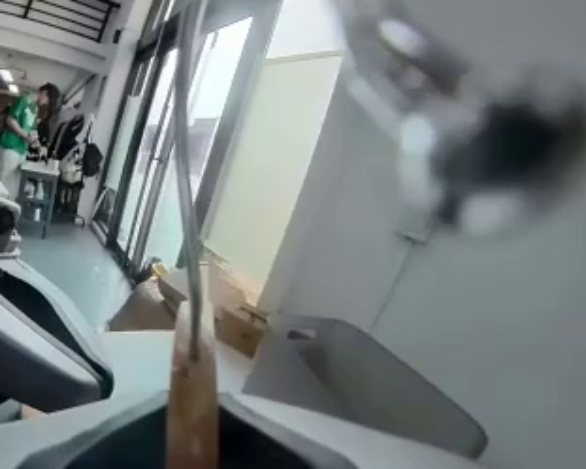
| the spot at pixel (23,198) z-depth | 7.1ft. |
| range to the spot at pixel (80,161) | 9.4ft. |
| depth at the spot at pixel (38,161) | 8.0ft. |
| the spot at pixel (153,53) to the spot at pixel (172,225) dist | 8.0ft. |
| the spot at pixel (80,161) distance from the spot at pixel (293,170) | 10.0ft. |
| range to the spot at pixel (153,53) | 9.6ft. |
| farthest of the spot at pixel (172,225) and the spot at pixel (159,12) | The spot at pixel (159,12). |
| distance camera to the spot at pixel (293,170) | 4.8ft. |
